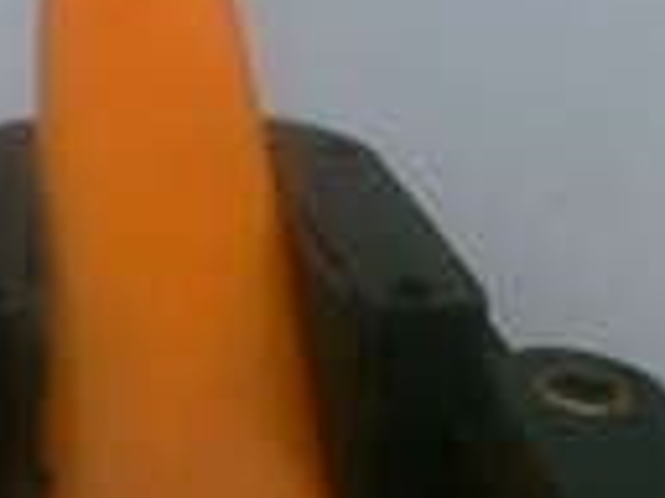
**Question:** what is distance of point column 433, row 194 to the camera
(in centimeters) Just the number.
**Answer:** 22.5

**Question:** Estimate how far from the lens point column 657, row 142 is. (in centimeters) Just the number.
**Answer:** 24.4

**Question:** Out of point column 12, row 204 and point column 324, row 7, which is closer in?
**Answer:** point column 12, row 204

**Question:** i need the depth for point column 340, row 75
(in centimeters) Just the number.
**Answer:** 24.3

